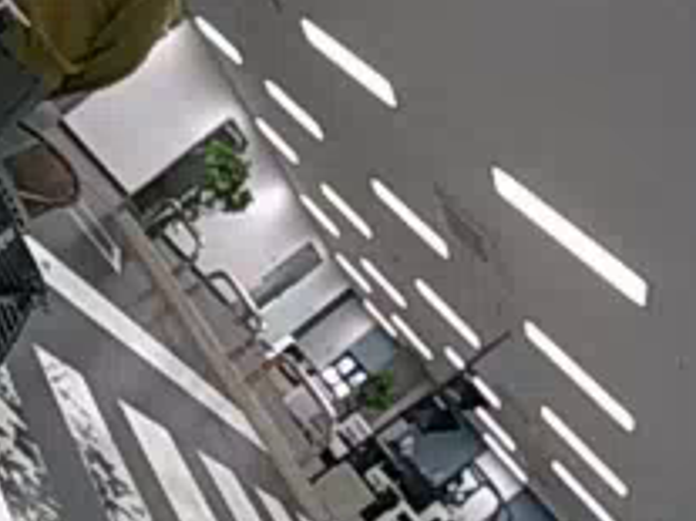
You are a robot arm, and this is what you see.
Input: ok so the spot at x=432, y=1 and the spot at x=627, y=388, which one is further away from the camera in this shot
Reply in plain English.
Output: The spot at x=627, y=388 is more distant.
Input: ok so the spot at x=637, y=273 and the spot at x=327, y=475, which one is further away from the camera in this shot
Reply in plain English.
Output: The spot at x=327, y=475 is more distant.
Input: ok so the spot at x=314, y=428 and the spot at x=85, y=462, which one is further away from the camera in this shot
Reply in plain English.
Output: The spot at x=314, y=428 is more distant.
